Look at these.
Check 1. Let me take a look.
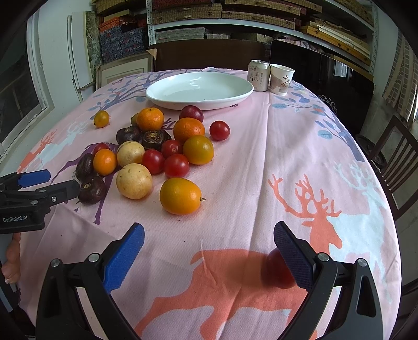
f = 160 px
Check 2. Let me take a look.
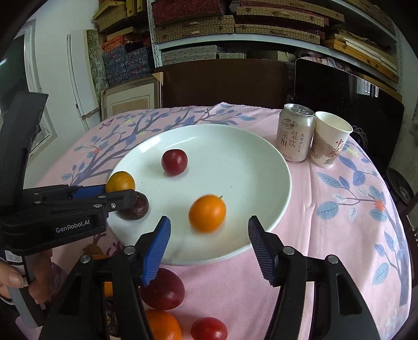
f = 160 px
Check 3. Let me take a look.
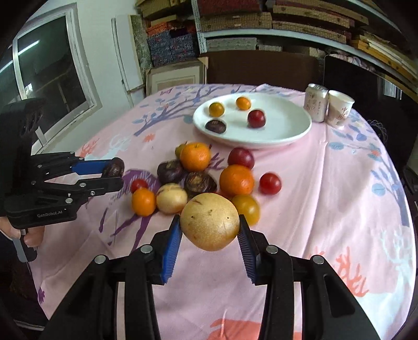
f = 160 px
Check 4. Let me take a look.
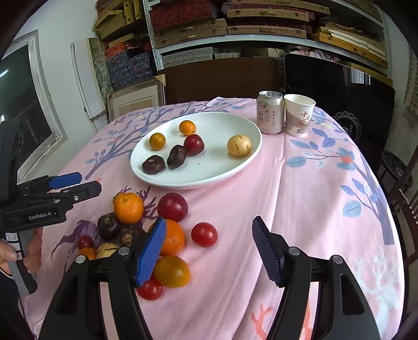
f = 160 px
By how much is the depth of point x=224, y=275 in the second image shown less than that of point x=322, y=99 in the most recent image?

61.3 cm

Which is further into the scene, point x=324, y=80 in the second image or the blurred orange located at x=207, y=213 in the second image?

Point x=324, y=80 in the second image

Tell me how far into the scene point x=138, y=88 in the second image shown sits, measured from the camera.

96.2 cm

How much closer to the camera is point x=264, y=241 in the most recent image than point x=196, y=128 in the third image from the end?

20.6 cm

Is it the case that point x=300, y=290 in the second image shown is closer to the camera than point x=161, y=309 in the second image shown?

Yes

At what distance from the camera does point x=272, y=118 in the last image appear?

30.8 cm

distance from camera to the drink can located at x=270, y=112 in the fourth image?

30.1 cm

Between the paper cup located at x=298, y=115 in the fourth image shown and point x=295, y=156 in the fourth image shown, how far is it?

9.4 cm

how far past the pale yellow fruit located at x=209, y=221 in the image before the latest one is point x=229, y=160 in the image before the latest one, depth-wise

13.3 cm

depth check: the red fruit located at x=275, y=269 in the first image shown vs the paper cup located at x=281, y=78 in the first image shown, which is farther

The paper cup

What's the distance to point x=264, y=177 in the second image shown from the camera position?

21.4 cm

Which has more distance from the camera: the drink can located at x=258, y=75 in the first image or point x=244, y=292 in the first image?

The drink can located at x=258, y=75 in the first image

